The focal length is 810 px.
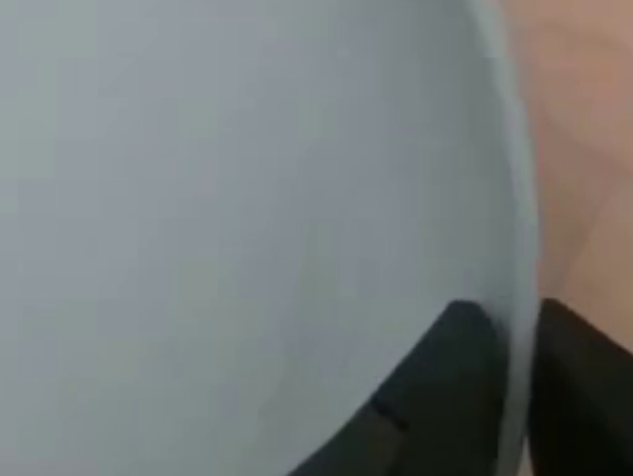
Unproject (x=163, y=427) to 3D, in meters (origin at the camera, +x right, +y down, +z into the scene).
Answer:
(-0.022, 0.028, 0.126)

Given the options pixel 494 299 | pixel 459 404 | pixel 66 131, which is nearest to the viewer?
pixel 459 404

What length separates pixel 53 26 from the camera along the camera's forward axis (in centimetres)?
12.8

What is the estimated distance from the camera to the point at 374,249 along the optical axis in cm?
11.8

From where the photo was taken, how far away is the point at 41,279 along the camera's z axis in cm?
12.9

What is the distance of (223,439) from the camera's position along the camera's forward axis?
4.89 inches

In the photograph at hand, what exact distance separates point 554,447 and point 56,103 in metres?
0.09

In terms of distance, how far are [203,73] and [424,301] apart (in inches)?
1.88

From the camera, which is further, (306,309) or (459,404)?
(306,309)

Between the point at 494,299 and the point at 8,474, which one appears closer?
the point at 494,299

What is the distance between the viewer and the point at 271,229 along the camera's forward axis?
12.3 cm

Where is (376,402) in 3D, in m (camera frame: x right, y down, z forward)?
(0.006, 0.015, 0.075)

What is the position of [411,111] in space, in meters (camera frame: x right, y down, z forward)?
(0.014, -0.018, 0.114)

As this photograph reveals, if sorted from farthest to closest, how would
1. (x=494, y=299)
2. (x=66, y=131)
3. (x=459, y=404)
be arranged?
(x=66, y=131) → (x=494, y=299) → (x=459, y=404)

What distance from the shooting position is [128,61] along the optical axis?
4.97 inches

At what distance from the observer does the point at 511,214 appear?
0.352 feet

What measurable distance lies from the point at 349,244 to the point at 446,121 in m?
0.02

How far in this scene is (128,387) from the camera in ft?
0.42

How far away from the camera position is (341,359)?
119 mm

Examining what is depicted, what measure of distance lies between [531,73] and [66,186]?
73mm

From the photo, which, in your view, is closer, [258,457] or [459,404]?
[459,404]

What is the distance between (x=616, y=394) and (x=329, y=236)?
56 millimetres

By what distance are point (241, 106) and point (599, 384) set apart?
0.07m
